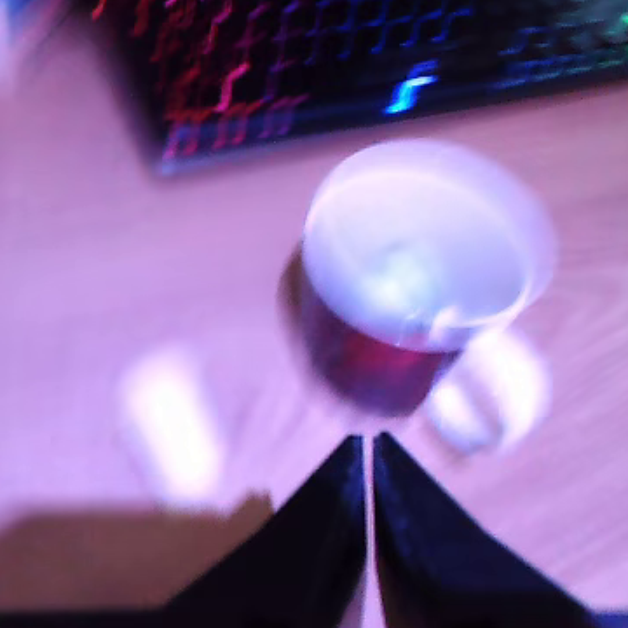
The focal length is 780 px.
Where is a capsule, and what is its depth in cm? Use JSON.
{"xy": [173, 421], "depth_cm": 28.0}
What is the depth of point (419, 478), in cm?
11.0
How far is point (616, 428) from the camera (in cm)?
31.1
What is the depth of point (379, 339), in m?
0.26
